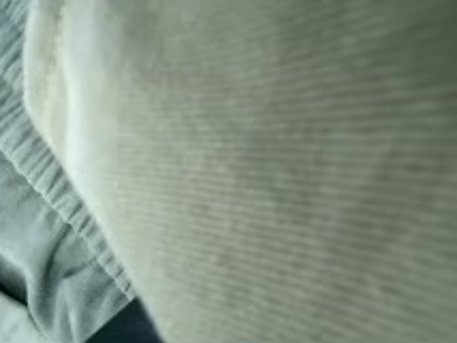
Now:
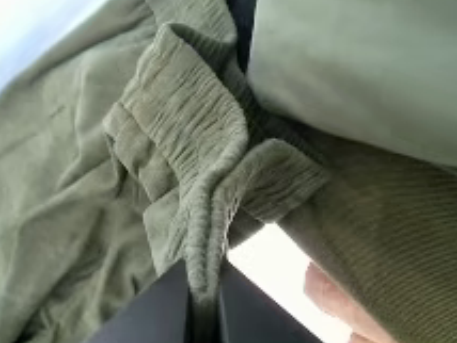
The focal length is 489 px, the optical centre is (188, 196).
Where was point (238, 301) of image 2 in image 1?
on the gripper
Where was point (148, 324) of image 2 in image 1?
on the gripper
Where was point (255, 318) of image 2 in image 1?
on the gripper
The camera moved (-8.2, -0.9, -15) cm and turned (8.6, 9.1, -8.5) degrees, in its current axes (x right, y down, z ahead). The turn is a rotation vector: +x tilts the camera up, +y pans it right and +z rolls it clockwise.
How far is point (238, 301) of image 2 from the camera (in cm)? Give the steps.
In image 1: it moves with the camera, so can't triangulate
Estimated depth ≈ 12.5 cm
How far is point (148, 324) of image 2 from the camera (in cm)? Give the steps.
In image 1: it moves with the camera, so can't triangulate
Estimated depth ≈ 11.2 cm
